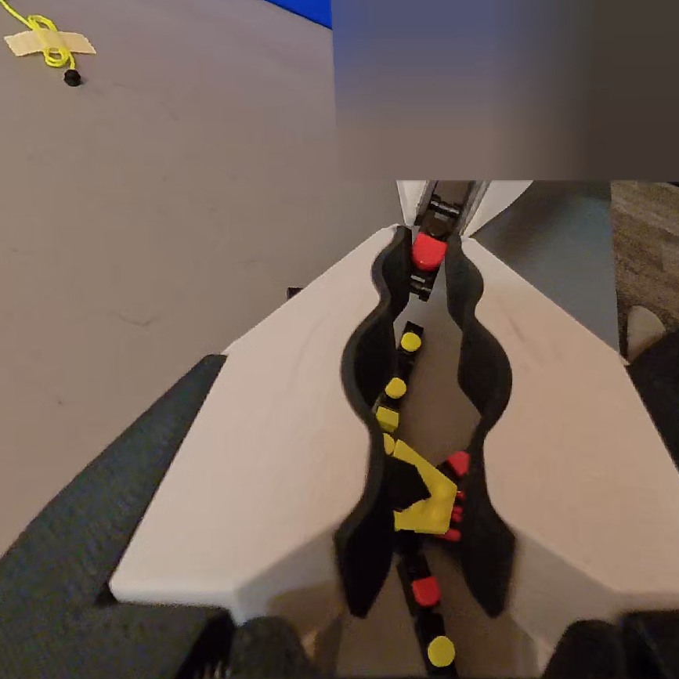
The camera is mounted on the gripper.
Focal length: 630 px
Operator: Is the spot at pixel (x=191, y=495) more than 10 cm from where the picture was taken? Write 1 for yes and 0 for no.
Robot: 0
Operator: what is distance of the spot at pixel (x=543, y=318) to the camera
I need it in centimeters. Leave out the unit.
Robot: 10.0
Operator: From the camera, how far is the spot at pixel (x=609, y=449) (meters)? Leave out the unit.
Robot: 0.077
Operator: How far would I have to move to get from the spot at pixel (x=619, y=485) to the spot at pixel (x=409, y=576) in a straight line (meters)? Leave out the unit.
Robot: 0.143
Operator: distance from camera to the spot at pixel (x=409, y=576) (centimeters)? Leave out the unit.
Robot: 20.3
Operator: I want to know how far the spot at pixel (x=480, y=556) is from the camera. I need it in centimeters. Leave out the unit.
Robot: 7.9
